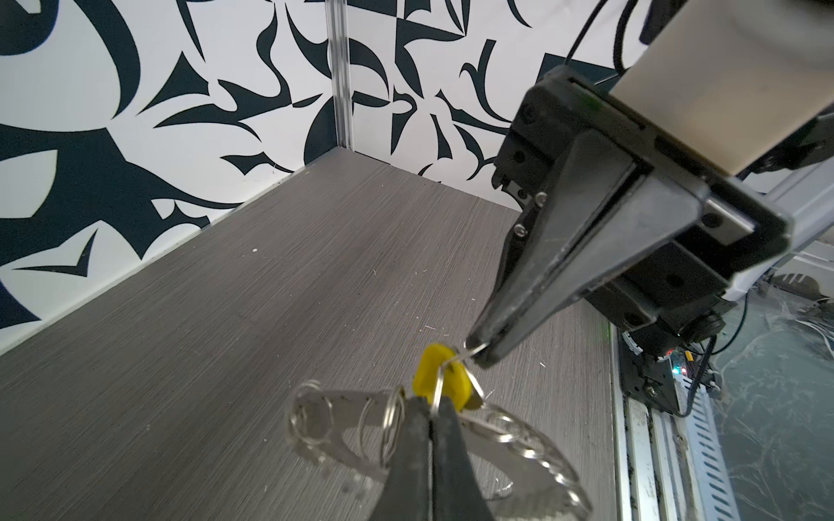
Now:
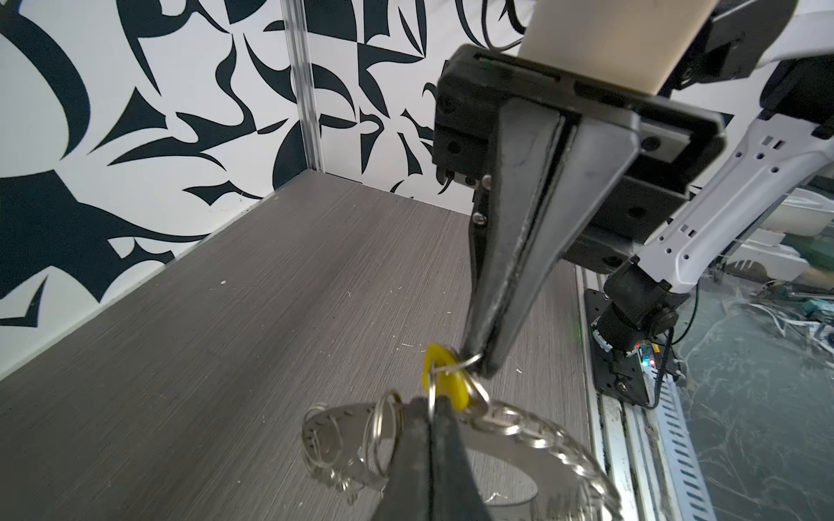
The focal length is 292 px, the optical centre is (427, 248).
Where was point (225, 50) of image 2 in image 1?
[266, 19]
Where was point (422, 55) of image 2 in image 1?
[463, 33]
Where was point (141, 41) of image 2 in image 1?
[189, 5]
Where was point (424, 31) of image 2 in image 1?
[467, 7]
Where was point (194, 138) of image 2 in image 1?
[233, 107]
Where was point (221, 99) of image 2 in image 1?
[260, 69]
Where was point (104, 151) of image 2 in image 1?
[151, 113]
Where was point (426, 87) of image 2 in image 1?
[464, 68]
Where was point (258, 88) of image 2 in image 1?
[296, 61]
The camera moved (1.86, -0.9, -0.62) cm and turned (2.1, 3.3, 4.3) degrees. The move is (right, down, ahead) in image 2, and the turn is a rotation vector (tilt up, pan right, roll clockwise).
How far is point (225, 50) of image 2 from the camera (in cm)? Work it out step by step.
Match in image 1: (266, 19)
Lens distortion: small, but non-square pixels can throw off triangulation
Depth ~ 54.7 cm
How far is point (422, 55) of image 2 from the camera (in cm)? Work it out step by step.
Match in image 1: (463, 33)
Lens distortion: small, but non-square pixels can throw off triangulation
Depth ~ 63.0 cm
